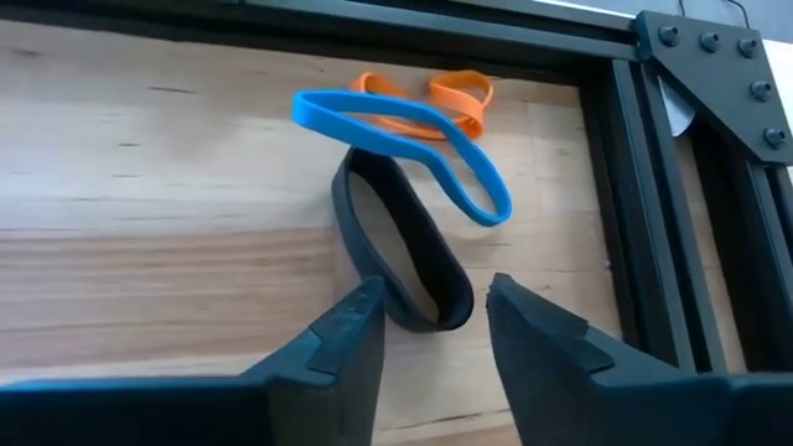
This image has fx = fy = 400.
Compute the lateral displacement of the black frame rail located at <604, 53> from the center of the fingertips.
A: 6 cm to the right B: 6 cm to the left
A: 6 cm to the right
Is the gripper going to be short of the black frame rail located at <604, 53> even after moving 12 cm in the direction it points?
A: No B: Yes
A: No
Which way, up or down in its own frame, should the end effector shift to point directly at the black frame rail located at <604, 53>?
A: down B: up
B: up
